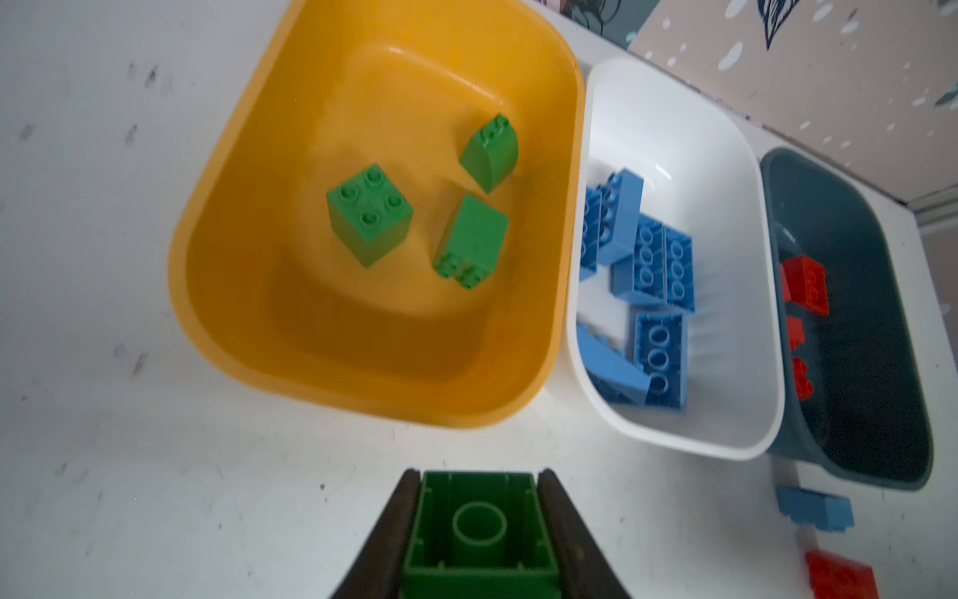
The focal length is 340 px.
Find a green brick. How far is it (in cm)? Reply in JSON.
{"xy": [490, 154], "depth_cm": 22.3}
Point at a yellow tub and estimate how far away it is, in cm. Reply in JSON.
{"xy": [380, 80], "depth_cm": 23.9}
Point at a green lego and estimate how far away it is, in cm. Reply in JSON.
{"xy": [370, 213], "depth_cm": 17.1}
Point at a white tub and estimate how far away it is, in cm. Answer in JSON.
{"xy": [660, 132], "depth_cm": 28.8}
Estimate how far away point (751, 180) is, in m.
0.27
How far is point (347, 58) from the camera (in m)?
0.23
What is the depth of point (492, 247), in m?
0.20
